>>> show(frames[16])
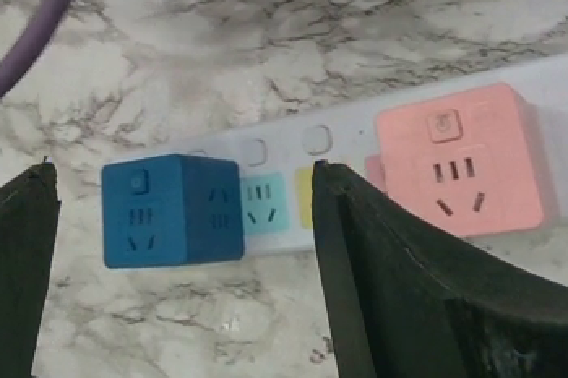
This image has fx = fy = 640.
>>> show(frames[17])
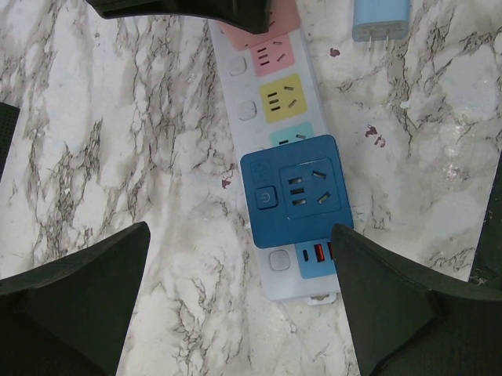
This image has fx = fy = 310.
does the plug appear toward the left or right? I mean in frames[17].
right
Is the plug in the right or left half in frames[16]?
left
